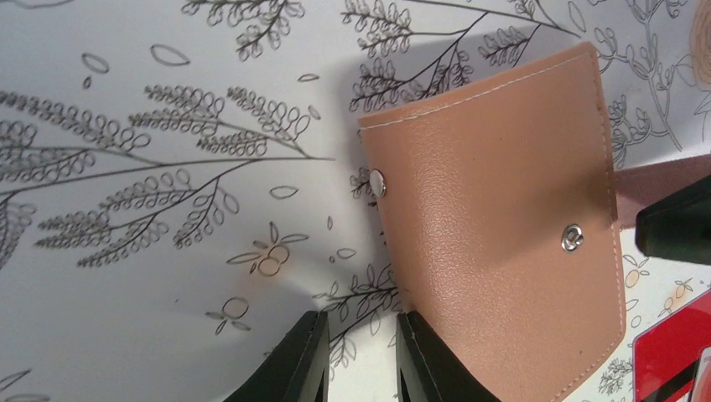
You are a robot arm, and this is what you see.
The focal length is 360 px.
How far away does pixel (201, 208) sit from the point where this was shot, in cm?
8.1 cm
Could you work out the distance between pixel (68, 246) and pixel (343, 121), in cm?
6.5 cm
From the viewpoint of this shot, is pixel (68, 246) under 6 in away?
yes
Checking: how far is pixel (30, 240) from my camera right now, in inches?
2.8 in
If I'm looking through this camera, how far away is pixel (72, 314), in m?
0.075 m
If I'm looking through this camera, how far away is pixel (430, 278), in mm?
90 mm
